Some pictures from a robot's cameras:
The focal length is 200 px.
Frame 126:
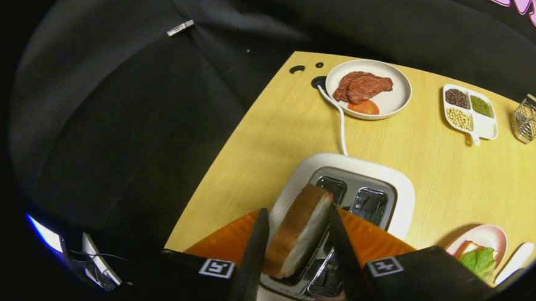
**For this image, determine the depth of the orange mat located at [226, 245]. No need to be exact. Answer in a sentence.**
The orange mat located at [226, 245] is at a depth of 10 centimetres.

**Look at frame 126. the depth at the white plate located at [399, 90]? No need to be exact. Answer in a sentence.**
The estimated depth of the white plate located at [399, 90] from the camera is 37 centimetres.

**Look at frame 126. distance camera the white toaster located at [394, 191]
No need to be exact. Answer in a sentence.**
The camera sees the white toaster located at [394, 191] at a depth of 14 centimetres.

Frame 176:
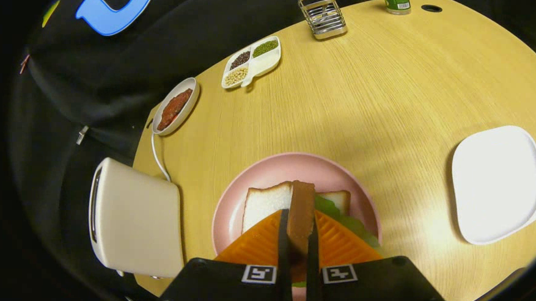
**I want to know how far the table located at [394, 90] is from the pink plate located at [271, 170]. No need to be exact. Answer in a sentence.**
The estimated distance from the pink plate located at [271, 170] to the table located at [394, 90] is 20 centimetres.

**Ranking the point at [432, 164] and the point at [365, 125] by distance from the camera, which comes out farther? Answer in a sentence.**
Checking the point at [432, 164] against the point at [365, 125], the farther from the camera turns out to be the point at [365, 125].

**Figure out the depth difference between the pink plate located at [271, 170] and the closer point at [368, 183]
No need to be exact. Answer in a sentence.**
The camera's distance to the pink plate located at [271, 170] is greater than its distance to the point at [368, 183] by 5 centimetres.

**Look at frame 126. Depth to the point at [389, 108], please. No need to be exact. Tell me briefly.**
The point at [389, 108] is at a depth of 37 centimetres.

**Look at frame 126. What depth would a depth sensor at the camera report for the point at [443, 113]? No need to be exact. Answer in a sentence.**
Measured from the camera, the point at [443, 113] is 31 centimetres away.

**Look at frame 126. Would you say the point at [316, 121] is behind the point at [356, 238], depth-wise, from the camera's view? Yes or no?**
Yes

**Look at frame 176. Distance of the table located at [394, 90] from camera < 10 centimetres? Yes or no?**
No

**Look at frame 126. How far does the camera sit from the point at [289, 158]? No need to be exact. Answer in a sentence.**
The estimated depth of the point at [289, 158] from the camera is 39 centimetres.

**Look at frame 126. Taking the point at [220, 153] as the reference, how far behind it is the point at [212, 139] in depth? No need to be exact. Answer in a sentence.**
Along the viewing axis, the point at [212, 139] lies beyond the point at [220, 153] by 39 centimetres.

